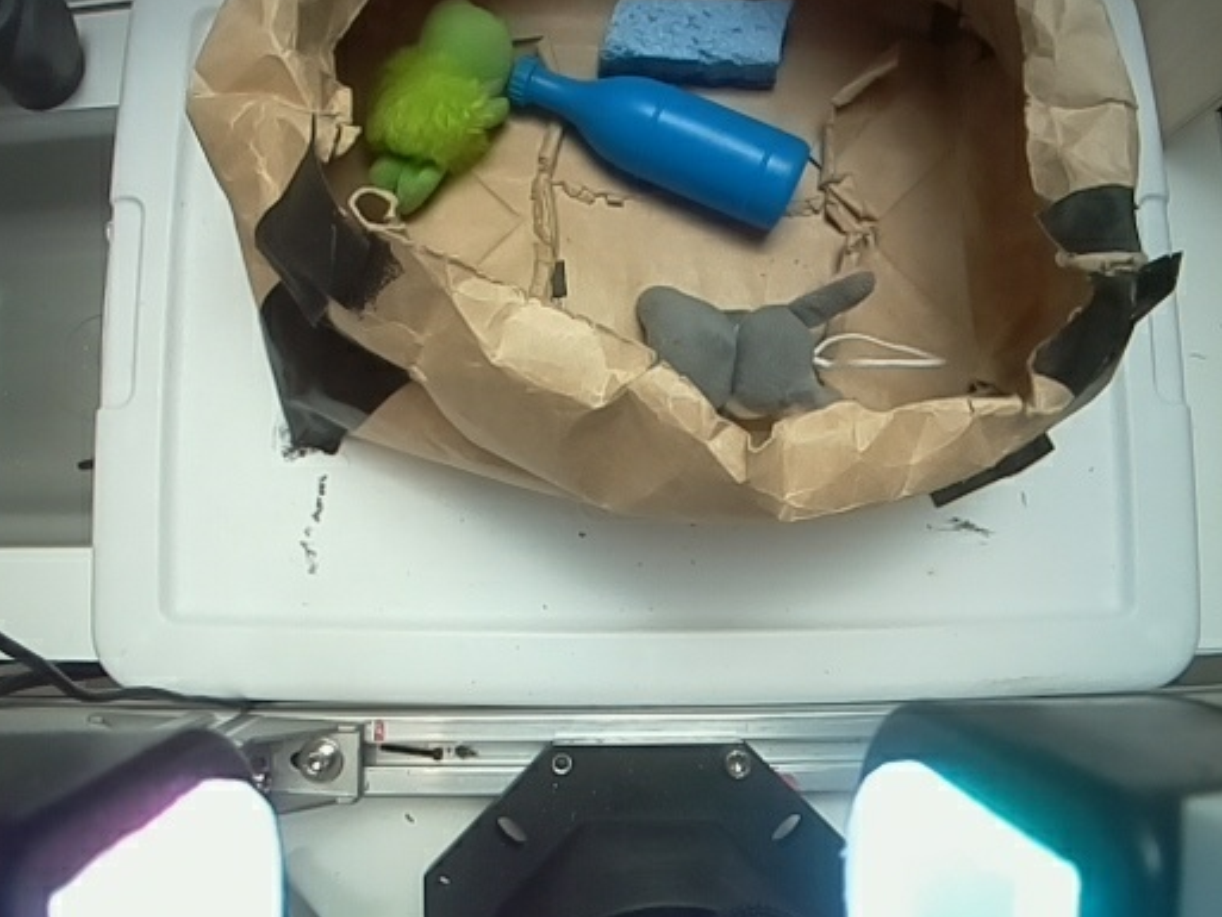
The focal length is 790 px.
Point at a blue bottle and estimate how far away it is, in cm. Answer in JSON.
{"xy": [689, 146], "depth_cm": 28.1}
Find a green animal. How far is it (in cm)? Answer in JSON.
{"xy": [437, 105], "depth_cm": 27.6}
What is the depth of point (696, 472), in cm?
18.6
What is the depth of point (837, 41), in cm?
29.8
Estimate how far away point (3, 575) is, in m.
0.308
